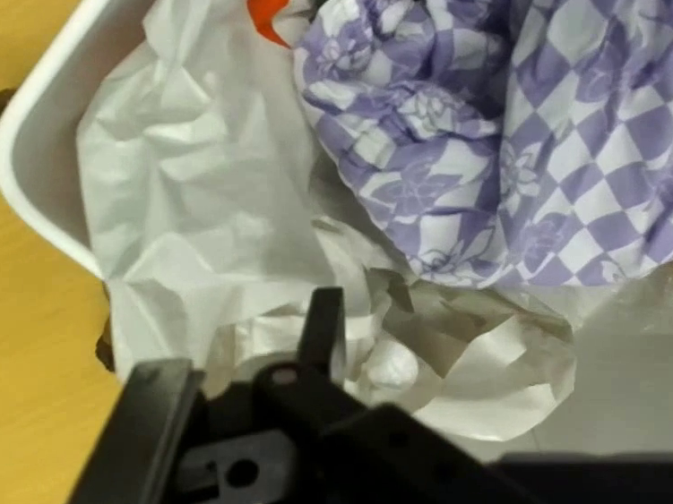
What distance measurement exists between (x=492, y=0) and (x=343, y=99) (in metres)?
0.06

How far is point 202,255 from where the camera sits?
200 millimetres

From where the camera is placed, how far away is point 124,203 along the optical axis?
0.20m

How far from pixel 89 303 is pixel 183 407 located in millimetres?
334

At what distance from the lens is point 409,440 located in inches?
3.49

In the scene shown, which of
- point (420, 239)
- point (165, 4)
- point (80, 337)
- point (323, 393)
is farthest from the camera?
point (80, 337)

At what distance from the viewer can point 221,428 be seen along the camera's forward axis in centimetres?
11.4

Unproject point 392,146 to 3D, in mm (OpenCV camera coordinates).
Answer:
(18, -33, 204)

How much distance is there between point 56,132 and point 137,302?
2.97 inches

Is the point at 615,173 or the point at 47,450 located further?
the point at 47,450

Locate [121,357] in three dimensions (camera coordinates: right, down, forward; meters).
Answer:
(-0.065, 0.033, 0.212)

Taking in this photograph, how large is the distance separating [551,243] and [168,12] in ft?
0.43

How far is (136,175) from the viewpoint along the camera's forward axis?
0.20 m

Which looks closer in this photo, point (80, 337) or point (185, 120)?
point (185, 120)

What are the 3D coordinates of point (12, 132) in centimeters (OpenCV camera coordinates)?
(-10.0, -3.8, 21.9)

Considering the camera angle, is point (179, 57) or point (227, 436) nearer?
point (227, 436)

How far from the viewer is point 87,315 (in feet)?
1.38

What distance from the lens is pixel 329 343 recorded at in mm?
131

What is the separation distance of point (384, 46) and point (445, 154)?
1.50 inches

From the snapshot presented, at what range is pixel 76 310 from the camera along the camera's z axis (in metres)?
0.42

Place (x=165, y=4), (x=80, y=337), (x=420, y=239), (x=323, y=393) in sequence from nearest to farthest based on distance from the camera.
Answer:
(x=323, y=393) → (x=165, y=4) → (x=420, y=239) → (x=80, y=337)

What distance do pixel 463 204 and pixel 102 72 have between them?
5.25 inches

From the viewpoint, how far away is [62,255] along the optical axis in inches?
16.07
